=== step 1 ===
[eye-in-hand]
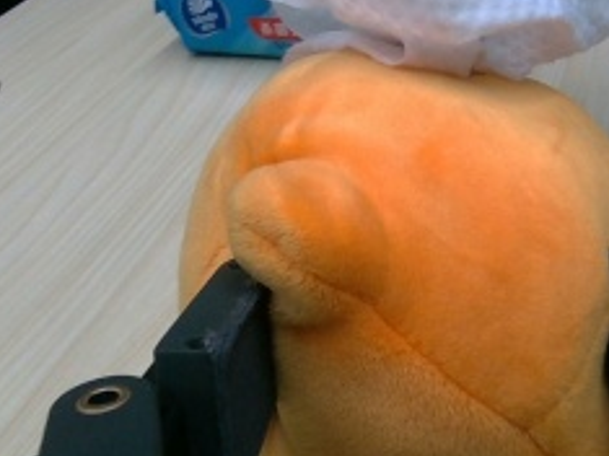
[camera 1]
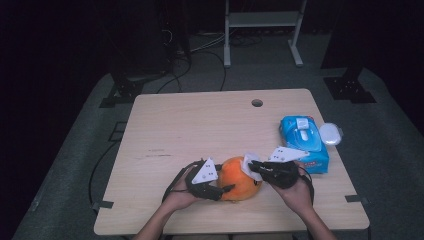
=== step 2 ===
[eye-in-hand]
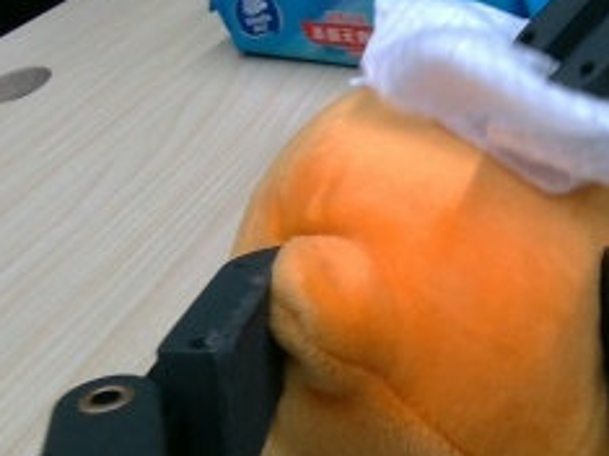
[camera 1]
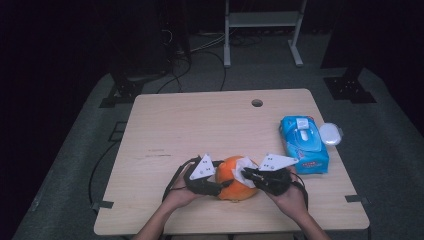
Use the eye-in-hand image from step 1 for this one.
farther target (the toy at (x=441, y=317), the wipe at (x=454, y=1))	The wipe.
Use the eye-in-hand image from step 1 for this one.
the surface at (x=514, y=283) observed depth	0.07 meters.
